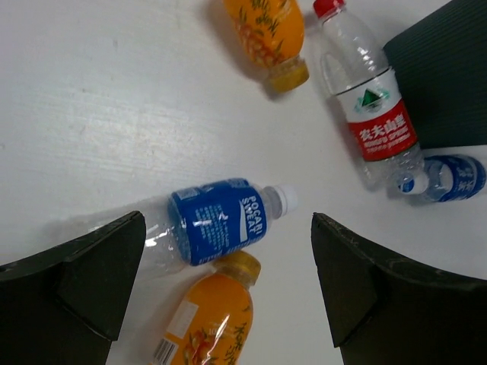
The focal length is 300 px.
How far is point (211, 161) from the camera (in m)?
0.296
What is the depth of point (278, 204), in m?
0.273
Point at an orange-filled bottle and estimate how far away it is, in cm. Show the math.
Location: (208, 328)
Edges: (183, 300), (247, 333)
Size in the image = sqrt((247 - 183)^2 + (333 - 300)^2) = 72 px
True size ≈ 5.9 cm
Distance = focal length * true size / size in the image = 300 * 5.9 / 72 = 24.6 cm
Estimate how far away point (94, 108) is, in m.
0.252
